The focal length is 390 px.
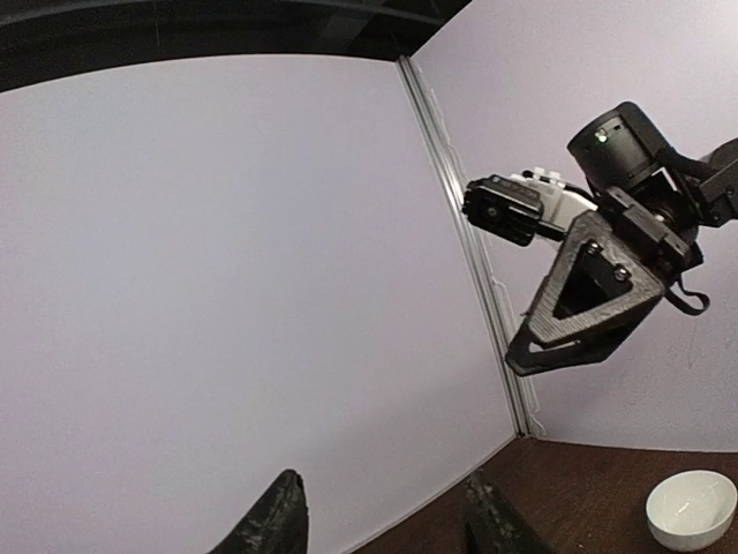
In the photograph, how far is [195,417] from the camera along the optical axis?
519 millimetres

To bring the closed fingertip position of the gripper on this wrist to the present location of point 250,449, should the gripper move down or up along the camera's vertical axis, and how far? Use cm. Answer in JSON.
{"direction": "down", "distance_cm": 19.8}

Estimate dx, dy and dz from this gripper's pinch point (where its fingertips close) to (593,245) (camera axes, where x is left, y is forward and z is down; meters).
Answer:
(-0.114, 0.093, -0.076)

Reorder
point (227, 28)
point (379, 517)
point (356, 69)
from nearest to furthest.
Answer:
point (379, 517)
point (356, 69)
point (227, 28)

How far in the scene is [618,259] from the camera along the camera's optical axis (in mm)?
179

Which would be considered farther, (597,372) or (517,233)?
(597,372)

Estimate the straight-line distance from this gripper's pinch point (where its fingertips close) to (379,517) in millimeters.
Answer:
651

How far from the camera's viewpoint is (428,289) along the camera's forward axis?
30.92 inches

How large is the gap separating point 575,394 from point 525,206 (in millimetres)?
645

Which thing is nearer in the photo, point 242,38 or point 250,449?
point 250,449

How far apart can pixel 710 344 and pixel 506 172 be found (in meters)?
0.50

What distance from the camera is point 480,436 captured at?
78.6cm

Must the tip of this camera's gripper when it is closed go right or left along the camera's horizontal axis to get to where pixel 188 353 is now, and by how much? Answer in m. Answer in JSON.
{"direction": "left", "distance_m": 0.289}

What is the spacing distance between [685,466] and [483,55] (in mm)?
839

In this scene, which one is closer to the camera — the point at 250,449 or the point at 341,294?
the point at 250,449

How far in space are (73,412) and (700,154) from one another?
993mm

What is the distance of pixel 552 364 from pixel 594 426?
0.65m

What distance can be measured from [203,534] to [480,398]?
1.998ft

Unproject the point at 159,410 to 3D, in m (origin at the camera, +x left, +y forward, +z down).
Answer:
(0.325, 0.493, 0.180)

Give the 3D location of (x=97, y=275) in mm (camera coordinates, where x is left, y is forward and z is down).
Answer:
(423, 478, -20)

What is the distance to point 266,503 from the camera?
0.242 ft

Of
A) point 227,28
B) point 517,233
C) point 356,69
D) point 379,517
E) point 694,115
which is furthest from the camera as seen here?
point 227,28

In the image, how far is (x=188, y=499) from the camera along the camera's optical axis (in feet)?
1.58

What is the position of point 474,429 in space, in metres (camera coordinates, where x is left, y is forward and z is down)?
(-0.204, 0.781, 0.303)

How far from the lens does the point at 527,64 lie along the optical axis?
2.007 feet

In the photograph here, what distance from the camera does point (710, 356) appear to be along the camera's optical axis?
470 mm

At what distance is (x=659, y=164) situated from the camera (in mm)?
214
